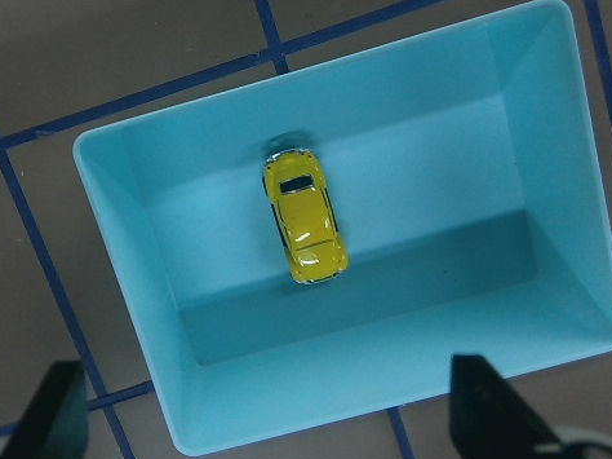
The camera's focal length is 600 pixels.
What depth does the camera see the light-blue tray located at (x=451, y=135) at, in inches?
18.7

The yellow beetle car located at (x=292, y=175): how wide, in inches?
1.7

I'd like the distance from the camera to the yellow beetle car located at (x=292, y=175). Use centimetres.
45.6

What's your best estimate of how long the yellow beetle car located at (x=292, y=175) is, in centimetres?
10.9

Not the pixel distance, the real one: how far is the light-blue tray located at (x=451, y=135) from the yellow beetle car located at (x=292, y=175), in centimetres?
13.4

